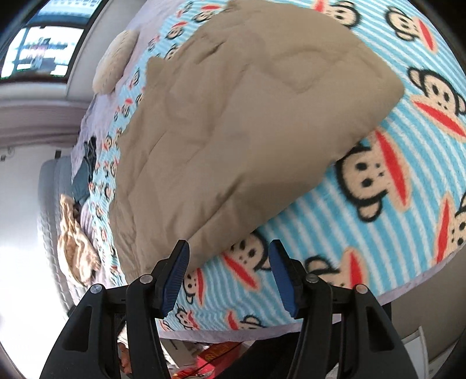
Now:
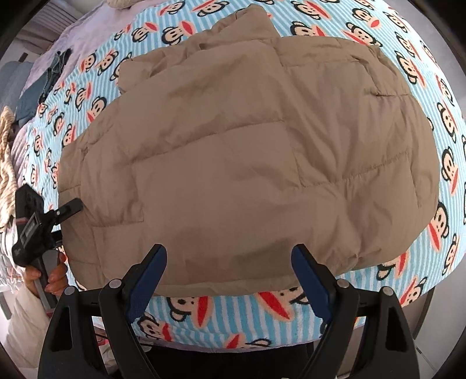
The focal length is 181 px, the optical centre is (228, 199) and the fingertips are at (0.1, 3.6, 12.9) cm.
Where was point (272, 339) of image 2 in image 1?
[258, 316]
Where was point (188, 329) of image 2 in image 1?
[199, 311]
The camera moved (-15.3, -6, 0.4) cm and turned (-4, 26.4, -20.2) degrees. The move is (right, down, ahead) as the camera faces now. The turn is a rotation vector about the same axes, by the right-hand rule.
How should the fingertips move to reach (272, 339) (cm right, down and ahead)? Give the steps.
Match in image 1: (258, 316)
Lens distortion: too large to triangulate
Depth ~ 17.6 cm
Right of the camera ~ 5.7 cm
Down from the camera ~ 18.2 cm
Offset = (right, down, depth) - fingertips = (5.7, 18.2, 17.6) - (0.1, 3.6, 12.9) = (5.6, 14.6, 4.7) cm
Would the fingertips close on that exact spot? no
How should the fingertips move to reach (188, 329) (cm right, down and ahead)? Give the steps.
Match in image 1: (199, 311)
Lens distortion: significant, but it mostly cancels in the depth
Corrected for the turn = (199, 311) rotated by (4, -26.4, 20.2) degrees = (56, 284)
Disparity in x = 56 - 188 = -132 px
Pixels from centre = 56 - 228 = -172 px
Depth = (focal length * move right - pixels from centre * move ahead) / disparity = (181 * (-15.3) - (-172) * 0.4) / (-132) = (-2769.3 - (-68.8)) / (-132) = -2700.5 / (-132) = 20.5 cm
Right of the camera ~ -5.7 cm
Down from the camera ~ 18.8 cm
Offset = (right, down, depth) - fingertips = (-5.7, 18.8, 20.5) - (0.1, 3.6, 12.9) = (-5.8, 15.2, 7.6) cm
Would the fingertips close on that exact spot? no
